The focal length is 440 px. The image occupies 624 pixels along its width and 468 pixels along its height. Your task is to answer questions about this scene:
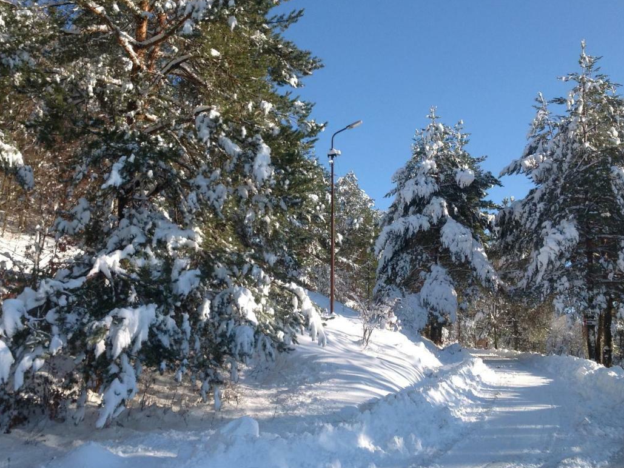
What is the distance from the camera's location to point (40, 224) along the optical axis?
832 cm

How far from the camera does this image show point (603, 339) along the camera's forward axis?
1975 centimetres

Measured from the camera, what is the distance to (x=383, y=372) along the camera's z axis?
35.6 feet

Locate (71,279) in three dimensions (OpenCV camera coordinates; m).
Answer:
(-3.58, 0.67, 6.43)

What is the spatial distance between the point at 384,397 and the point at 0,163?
750cm

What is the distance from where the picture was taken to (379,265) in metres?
23.6

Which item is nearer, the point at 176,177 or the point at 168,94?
the point at 176,177

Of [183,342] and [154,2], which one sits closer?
[183,342]

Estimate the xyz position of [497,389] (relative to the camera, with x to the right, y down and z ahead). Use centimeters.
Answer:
(469, 395, 1138)

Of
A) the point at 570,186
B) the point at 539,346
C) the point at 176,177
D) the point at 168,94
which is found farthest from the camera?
the point at 539,346

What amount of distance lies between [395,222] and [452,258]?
10.4ft

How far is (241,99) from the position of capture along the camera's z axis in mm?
8901

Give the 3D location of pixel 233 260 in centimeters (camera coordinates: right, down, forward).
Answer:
(-127, 44, 712)

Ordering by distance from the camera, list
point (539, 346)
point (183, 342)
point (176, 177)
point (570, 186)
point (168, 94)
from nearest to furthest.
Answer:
point (183, 342)
point (176, 177)
point (168, 94)
point (570, 186)
point (539, 346)

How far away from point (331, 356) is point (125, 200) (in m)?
6.13

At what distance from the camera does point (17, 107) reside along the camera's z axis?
25.4 ft

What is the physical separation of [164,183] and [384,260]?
55.2 feet

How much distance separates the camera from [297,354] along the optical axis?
10953mm

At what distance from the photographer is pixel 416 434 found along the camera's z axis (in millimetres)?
6596

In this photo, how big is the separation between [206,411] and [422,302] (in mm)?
15373

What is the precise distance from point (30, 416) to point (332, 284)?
40.7ft

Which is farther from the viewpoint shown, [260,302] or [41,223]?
[41,223]

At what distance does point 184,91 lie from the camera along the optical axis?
10.6 metres
